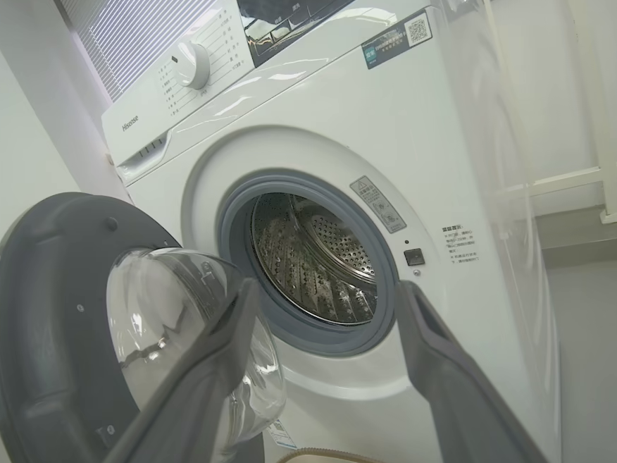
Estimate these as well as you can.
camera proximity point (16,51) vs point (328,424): point (328,424)
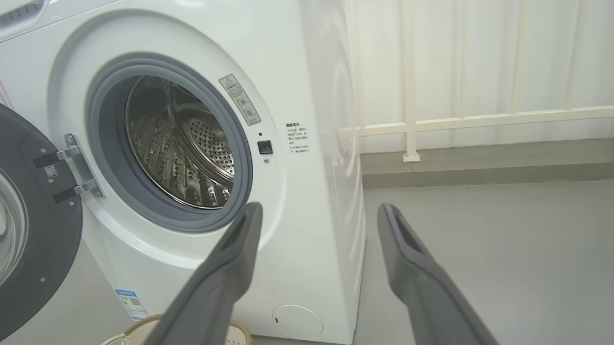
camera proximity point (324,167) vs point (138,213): point (324,167)
